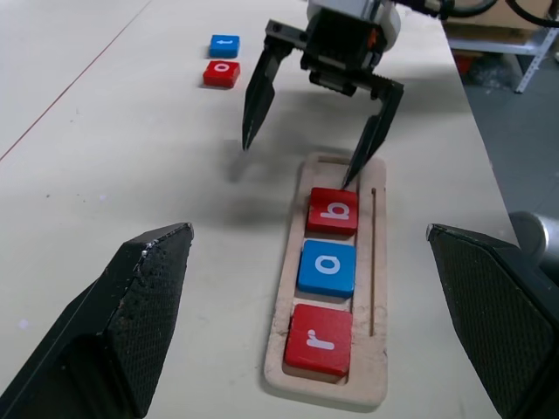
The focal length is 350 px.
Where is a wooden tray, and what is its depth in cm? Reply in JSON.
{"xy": [363, 386], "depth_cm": 16.5}
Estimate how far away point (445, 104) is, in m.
0.32
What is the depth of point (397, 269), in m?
0.21
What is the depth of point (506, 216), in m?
0.24
